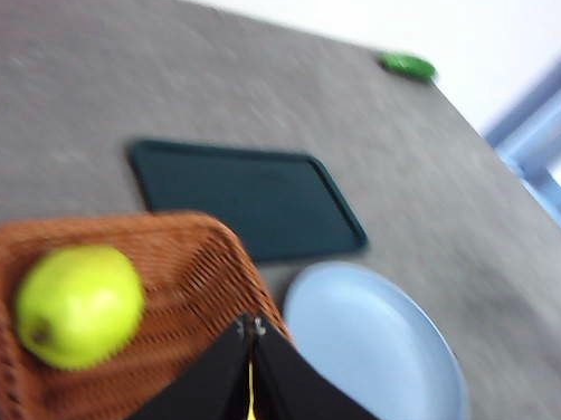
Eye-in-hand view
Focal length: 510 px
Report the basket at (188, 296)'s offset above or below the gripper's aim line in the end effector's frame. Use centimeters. down by 12.7
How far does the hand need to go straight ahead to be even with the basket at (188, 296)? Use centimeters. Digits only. 25.7
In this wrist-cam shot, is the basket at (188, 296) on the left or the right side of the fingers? left
